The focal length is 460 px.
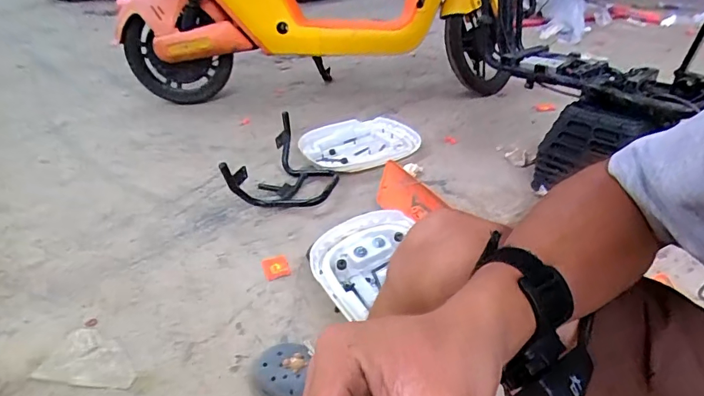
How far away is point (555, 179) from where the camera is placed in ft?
3.630

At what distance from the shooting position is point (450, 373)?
183 millimetres

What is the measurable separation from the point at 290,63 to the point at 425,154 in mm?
1111

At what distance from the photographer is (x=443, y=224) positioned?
37.1 cm

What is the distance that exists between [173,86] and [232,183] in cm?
88.4

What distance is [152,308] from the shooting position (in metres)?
0.910

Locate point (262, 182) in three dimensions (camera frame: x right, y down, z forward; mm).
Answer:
(-243, -43, 1278)

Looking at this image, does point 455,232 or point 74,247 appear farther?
point 74,247

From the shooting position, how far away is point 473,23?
176.2 centimetres

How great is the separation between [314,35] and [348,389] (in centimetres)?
155.7

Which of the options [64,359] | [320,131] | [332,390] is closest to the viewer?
[332,390]

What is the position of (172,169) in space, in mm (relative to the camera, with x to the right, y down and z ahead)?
(-497, -78, 1314)

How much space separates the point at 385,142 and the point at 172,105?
867 mm

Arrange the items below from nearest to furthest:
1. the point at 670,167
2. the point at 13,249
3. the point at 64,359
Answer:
1. the point at 670,167
2. the point at 64,359
3. the point at 13,249

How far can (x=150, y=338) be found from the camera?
852 mm

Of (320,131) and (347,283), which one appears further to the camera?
(320,131)

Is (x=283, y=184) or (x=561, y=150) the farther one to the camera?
(x=283, y=184)

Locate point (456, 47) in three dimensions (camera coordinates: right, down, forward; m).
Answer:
(0.384, -0.551, 1.685)

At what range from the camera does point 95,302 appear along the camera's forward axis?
92.4cm

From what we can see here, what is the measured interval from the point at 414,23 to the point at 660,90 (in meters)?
0.848

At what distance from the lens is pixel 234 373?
0.777 m

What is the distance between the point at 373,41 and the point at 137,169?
0.882m

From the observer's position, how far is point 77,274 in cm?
100.9
